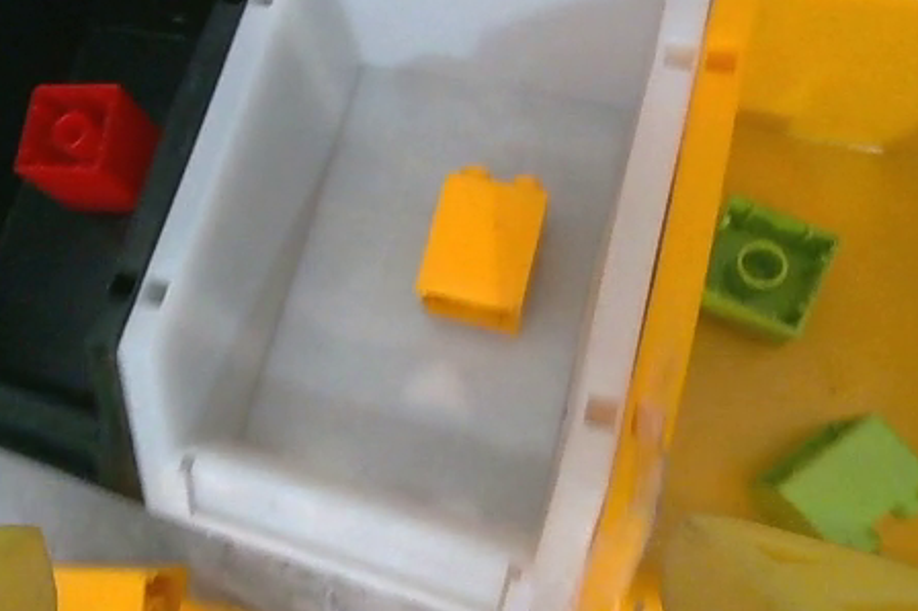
Operator: To shift the view from the red lego located at (87, 146) toward the orange lego located at (482, 249), should the camera pan left or right?
Robot: right
Operator: Suppose the red lego located at (87, 146) gets carried past the orange lego located at (482, 249) to its far side. Would it go right or left across the image?
Robot: right
